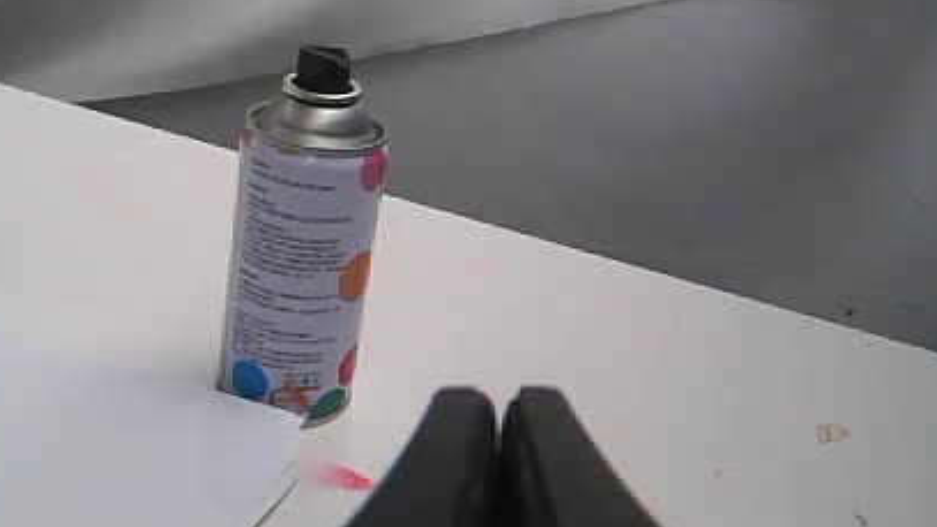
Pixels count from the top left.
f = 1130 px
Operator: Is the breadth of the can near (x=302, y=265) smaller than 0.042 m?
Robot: No
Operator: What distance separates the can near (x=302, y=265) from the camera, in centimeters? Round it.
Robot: 46 cm
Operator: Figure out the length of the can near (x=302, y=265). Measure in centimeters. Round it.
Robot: 16 cm
